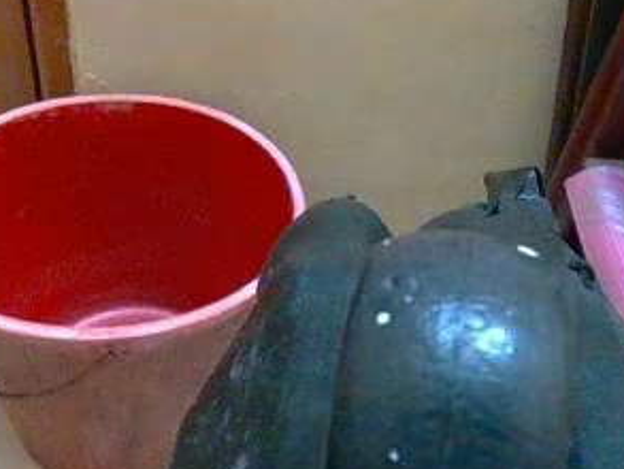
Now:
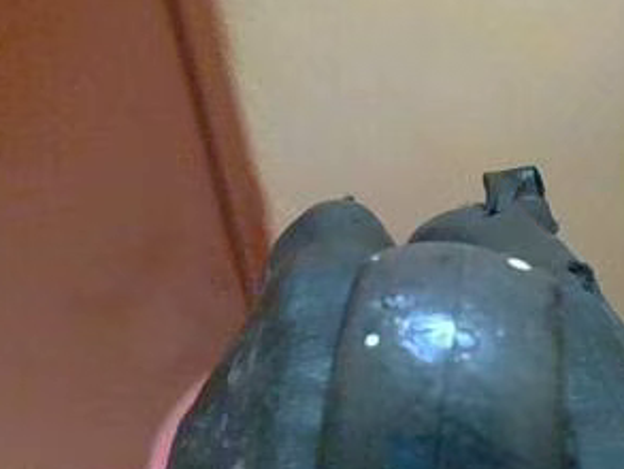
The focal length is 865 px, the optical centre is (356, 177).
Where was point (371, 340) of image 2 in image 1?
moved
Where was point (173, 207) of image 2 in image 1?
out of view
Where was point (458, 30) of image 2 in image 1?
out of view
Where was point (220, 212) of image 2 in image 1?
out of view
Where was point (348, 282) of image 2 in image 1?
on the gripper
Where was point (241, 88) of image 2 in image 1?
out of view
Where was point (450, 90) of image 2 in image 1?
out of view
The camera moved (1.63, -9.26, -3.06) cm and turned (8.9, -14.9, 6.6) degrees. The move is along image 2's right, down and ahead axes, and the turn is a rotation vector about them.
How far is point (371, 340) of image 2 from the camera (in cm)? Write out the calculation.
Match in image 1: it moved, so can't triangulate
Estimated depth ≈ 6.0 cm
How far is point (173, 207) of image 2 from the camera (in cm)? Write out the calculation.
Match in image 1: out of view, so can't triangulate
Estimated depth ≈ 79.9 cm
